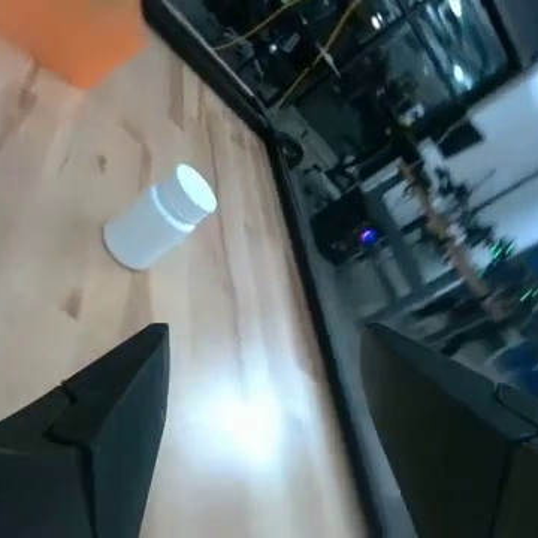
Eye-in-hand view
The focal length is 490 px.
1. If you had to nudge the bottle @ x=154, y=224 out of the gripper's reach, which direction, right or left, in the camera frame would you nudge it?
left
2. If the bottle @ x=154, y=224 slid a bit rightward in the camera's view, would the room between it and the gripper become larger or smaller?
smaller
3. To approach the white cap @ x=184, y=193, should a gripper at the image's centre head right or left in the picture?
left
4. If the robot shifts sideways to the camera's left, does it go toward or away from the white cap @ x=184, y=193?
toward
